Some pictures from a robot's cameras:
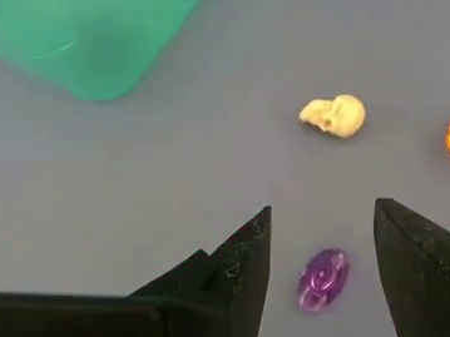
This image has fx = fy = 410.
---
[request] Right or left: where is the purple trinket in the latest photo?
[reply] right
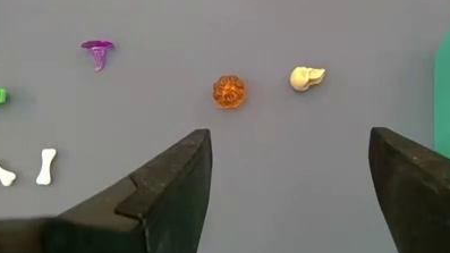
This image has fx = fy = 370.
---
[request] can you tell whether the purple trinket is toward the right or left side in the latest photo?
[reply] left
